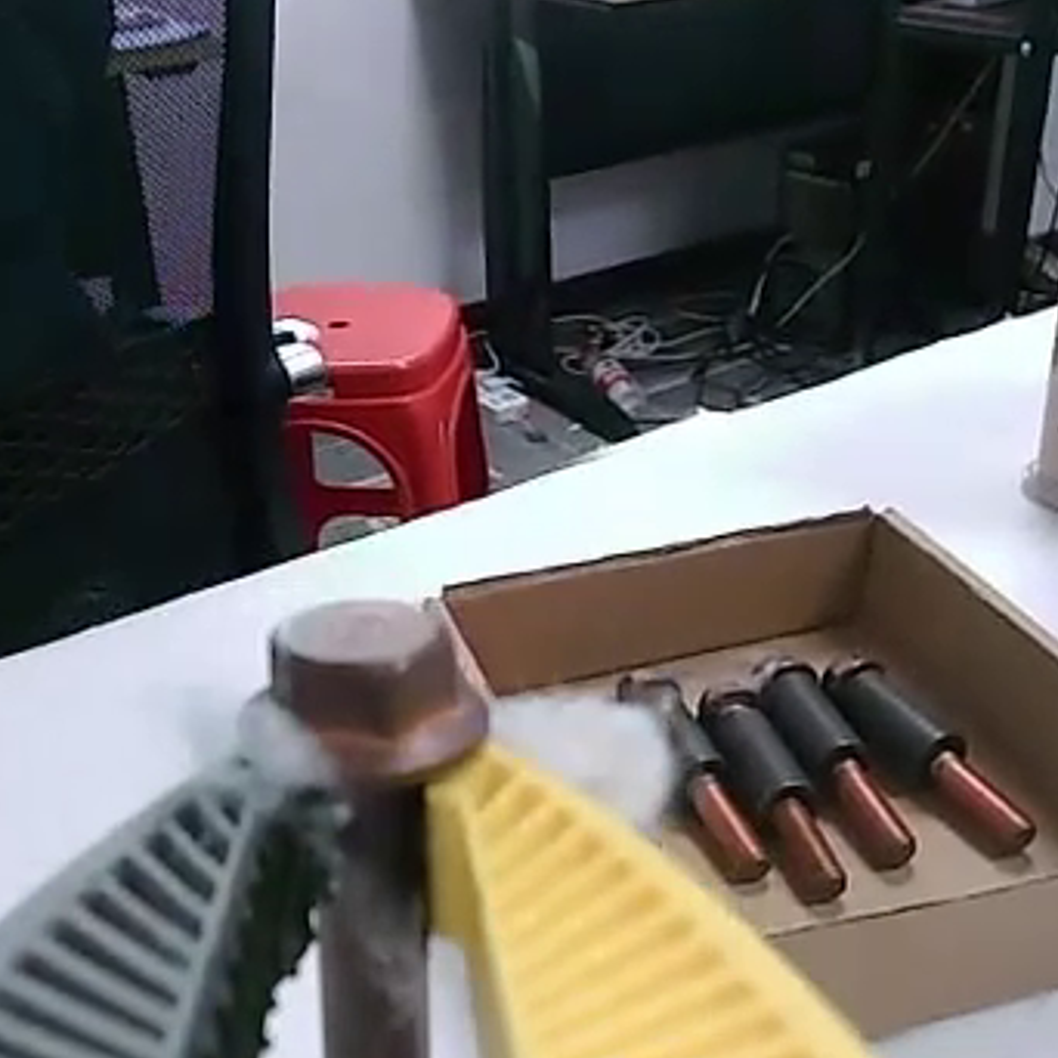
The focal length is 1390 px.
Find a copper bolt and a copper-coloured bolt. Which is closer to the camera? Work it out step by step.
Copper bolt: at (1003, 827), depth: about 36.0 cm
Copper-coloured bolt: at (363, 672), depth: about 11.5 cm
Depths: 11.5 < 36.0
Answer: copper-coloured bolt
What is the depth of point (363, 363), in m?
1.595
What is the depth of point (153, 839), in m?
0.106
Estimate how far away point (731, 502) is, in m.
0.546
